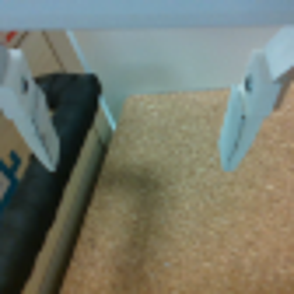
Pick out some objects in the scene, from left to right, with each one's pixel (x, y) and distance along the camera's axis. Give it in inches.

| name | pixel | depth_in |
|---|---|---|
| cardboard box | [15, 152] | 13.0 |
| black fabric bag | [71, 99] | 11.6 |

